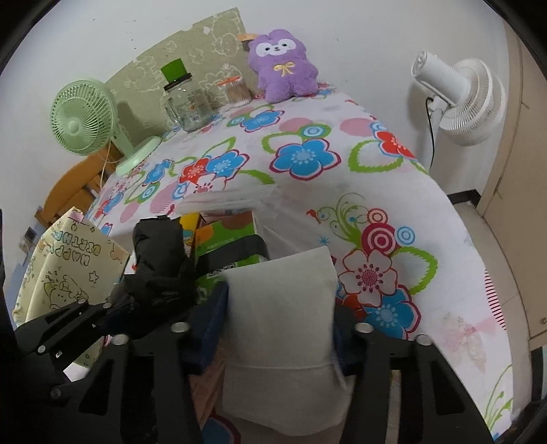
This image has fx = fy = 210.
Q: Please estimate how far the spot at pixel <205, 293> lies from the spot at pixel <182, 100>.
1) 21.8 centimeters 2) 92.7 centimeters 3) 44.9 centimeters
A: 3) 44.9 centimeters
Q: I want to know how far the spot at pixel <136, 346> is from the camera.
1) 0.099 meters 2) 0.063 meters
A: 2) 0.063 meters
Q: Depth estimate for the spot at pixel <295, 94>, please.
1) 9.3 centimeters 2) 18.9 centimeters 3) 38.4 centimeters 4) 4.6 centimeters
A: 3) 38.4 centimeters
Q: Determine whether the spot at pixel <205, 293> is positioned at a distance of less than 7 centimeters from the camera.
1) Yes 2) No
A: 2) No
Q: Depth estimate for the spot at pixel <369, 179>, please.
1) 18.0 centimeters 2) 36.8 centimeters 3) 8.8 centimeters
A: 1) 18.0 centimeters
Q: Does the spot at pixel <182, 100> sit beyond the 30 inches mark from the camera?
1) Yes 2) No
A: 2) No
